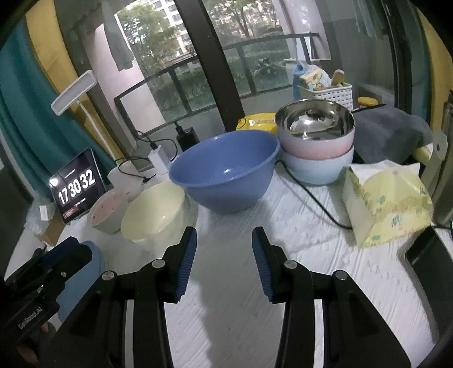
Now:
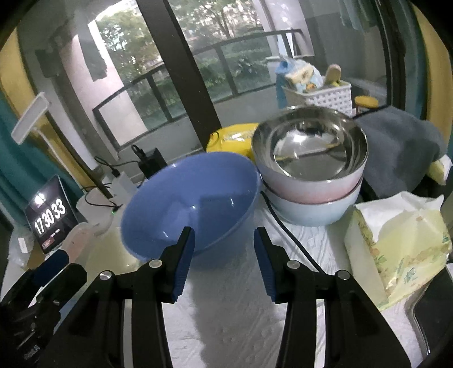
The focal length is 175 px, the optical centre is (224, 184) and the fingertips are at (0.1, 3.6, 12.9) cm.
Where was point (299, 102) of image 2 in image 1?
[310, 97]
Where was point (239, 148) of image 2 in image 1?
[262, 130]
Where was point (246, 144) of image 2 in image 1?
[268, 126]
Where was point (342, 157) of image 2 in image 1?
[337, 133]
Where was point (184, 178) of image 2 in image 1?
[218, 149]
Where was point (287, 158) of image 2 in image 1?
[299, 133]
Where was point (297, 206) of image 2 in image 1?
[306, 162]
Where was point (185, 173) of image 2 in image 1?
[220, 144]
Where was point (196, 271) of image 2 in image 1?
[220, 215]
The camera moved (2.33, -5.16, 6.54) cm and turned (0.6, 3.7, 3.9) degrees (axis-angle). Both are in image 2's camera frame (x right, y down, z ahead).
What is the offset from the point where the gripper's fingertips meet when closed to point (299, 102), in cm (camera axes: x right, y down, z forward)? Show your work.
In image 1: (310, 97)
Lens distortion: too large to triangulate
Estimated depth ≈ 22.8 cm
Right of the camera ≈ 11.5 cm
Down from the camera ≈ -12.5 cm
Offset = (right, down, depth) − fingertips = (11.5, -12.5, 22.8) − (0.1, 3.6, 12.9) = (11.4, -16.1, 9.9) cm
If I closed now, would that point be between the fingertips? no
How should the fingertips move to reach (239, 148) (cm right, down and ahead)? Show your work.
In image 1: (262, 130)
Lens distortion: too large to triangulate
Estimated depth ≈ 26.4 cm
Right of the camera = (x − centre x) × depth ÷ focal length = (239 − 224) × 26.4 ÷ 175 = 2.3 cm
Down from the camera = (y − centre y) × depth ÷ focal length = (148 − 184) × 26.4 ÷ 175 = -5.4 cm
Offset = (right, down, depth) − fingertips = (2.3, -5.4, 26.4) − (0.1, 3.6, 12.9) = (2.2, -9.0, 13.5) cm
If I closed now, would that point be between the fingertips? no
